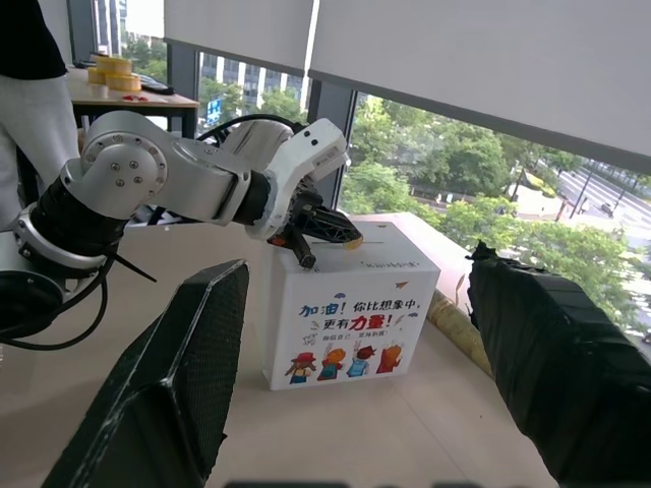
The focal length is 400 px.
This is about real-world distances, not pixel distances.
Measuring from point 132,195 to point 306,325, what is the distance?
23.7 centimetres

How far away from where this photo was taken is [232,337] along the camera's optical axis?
8.9cm

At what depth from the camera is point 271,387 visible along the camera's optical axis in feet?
1.458

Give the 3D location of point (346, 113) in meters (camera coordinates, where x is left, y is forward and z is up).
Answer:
(-0.090, 1.191, 0.366)

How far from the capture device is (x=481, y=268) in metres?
0.095

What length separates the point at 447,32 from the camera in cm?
76.5

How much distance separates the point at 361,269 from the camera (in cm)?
44.1

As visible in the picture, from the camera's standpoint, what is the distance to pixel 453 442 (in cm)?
41.9

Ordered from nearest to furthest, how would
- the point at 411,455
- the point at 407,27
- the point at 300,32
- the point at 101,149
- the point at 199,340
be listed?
1. the point at 199,340
2. the point at 101,149
3. the point at 411,455
4. the point at 407,27
5. the point at 300,32

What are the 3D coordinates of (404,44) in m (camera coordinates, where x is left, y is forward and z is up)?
(-0.188, 0.846, 0.409)

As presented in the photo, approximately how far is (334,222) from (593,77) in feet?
1.536

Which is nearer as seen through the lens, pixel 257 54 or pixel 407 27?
pixel 407 27

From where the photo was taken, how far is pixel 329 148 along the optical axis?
0.358 m

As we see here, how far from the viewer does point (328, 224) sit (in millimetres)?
436

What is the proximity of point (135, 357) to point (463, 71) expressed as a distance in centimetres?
82.0

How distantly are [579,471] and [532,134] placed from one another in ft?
2.293

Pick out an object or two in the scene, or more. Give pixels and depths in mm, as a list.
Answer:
- box (351, 314): 456 mm
- person (31, 92): 918 mm

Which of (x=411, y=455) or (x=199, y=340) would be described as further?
(x=411, y=455)
